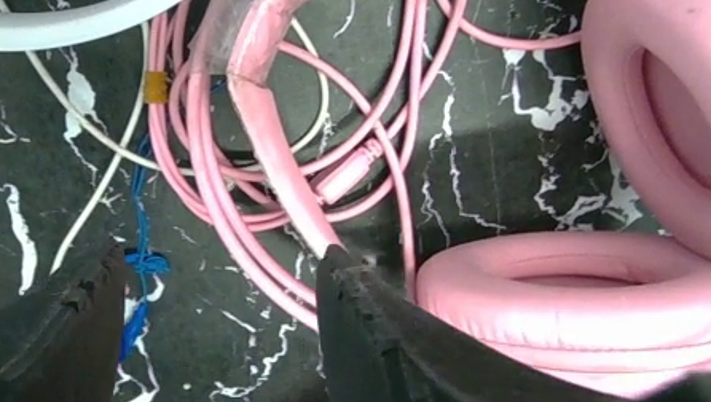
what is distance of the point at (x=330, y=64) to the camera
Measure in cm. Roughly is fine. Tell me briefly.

27 centimeters from the camera.

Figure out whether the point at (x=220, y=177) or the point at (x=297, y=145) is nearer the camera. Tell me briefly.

That's the point at (x=220, y=177).

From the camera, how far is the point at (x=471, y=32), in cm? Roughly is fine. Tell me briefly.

The point at (x=471, y=32) sits about 28 centimeters away.

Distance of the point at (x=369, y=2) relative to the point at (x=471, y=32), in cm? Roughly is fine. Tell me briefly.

About 4 centimeters.

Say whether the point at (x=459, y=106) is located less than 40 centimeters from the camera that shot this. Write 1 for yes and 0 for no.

1

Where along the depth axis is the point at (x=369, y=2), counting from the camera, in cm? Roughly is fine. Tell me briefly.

Around 27 centimeters.

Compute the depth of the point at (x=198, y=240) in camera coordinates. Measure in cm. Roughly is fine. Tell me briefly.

Depth: 29 centimeters.

